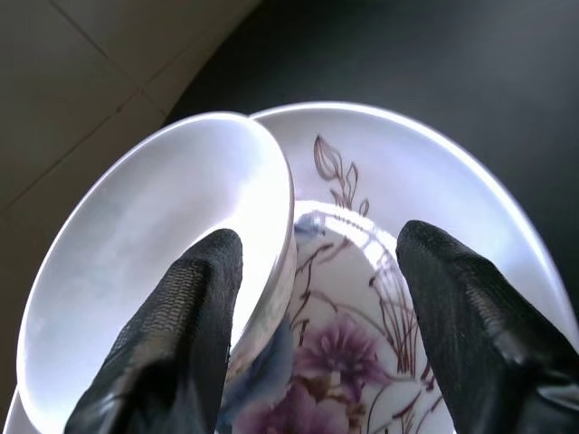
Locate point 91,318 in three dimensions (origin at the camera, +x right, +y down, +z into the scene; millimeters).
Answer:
(-90, 48, 166)

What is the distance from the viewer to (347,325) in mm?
138

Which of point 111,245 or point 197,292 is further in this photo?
point 111,245

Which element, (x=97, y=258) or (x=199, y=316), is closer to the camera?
(x=199, y=316)

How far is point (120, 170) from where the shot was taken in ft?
0.558

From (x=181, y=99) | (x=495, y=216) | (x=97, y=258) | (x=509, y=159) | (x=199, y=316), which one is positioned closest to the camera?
(x=199, y=316)

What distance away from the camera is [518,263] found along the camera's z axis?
0.102 metres

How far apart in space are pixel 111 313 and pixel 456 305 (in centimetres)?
15.6

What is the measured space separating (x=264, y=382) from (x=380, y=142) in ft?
0.344

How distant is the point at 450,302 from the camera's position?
0.073 m

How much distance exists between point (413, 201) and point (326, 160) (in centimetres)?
4.4

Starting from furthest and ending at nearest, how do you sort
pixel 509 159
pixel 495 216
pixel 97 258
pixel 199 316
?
pixel 97 258 > pixel 509 159 > pixel 495 216 > pixel 199 316

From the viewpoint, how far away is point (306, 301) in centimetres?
14.9

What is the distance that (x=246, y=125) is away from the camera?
147 millimetres

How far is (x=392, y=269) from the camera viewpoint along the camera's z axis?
14.0 centimetres

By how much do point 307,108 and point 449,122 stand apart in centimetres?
6.3

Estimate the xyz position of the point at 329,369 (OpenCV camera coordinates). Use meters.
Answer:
(0.015, 0.057, 0.133)

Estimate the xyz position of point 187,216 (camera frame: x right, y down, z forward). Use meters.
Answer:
(-0.051, 0.002, 0.182)

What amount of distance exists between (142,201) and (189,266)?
11.7cm

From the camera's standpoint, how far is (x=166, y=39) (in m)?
0.350

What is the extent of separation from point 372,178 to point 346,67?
0.365ft

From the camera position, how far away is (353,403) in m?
0.126

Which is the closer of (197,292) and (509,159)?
(197,292)
